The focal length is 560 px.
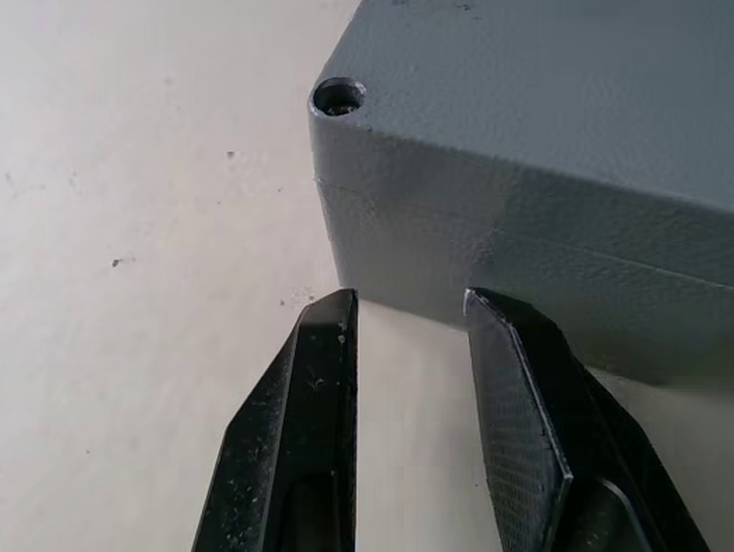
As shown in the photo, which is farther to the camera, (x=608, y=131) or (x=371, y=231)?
(x=371, y=231)

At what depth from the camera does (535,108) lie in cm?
7.7

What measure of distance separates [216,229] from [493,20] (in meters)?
0.084

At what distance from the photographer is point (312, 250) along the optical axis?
13.6cm

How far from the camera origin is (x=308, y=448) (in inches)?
2.35

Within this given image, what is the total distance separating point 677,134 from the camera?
7.3cm

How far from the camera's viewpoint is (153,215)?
0.143 meters

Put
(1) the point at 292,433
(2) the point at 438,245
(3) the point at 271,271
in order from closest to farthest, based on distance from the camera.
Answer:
(1) the point at 292,433, (2) the point at 438,245, (3) the point at 271,271

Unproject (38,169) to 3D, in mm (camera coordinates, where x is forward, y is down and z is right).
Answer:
(153, -30, -93)

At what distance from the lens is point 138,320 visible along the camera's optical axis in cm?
12.9

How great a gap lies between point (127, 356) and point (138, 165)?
0.056 m

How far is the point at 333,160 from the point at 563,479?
0.178ft

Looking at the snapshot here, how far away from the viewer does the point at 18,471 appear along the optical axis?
0.114m

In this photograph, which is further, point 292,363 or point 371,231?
point 371,231

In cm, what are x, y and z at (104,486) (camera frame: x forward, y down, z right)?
(11.2, 4.3, -5.4)

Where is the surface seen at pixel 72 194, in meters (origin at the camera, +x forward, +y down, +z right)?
(0.148, -0.022, -0.080)

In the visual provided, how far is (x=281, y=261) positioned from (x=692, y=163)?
9.1 cm

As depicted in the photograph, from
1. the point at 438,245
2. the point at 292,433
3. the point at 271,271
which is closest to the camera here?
the point at 292,433

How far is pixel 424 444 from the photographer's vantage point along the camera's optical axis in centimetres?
11.0

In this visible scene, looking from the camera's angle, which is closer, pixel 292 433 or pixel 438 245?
pixel 292 433

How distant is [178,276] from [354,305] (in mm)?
64

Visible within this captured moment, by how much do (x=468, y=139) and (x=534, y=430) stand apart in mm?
38

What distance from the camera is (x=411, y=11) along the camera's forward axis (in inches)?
3.54
